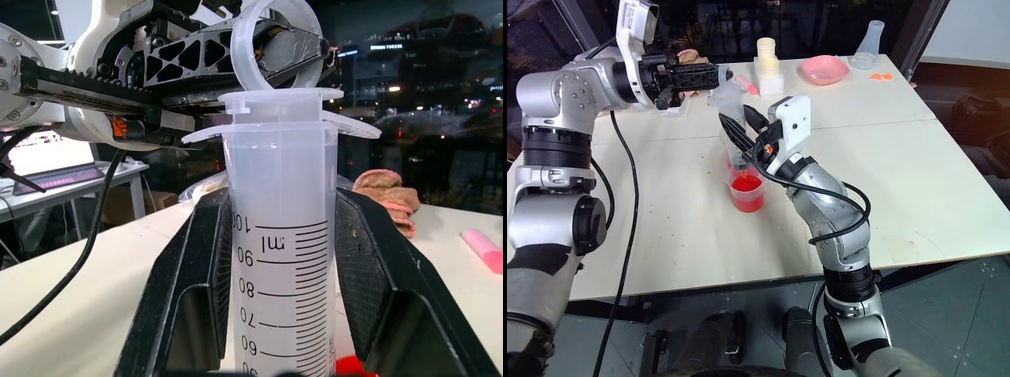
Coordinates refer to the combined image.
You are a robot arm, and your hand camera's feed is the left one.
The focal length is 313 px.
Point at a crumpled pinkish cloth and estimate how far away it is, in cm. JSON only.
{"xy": [388, 193], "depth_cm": 56.9}
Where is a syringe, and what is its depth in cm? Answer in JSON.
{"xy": [278, 259], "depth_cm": 8.7}
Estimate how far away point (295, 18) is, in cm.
9.6
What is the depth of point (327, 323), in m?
0.095
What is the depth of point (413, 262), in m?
0.061
